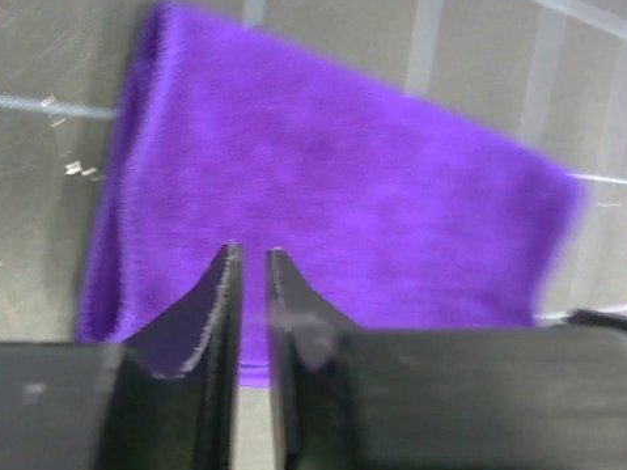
Q: How far is the purple towel located at (422, 221) laterally from where the fingertips are (cm)? Roughly is fine.
A: 9 cm right.
Q: From the fingertips, how far forward (along the gripper axis) is the purple towel located at (422, 221) (cm)? Roughly is fine.
A: 10 cm.
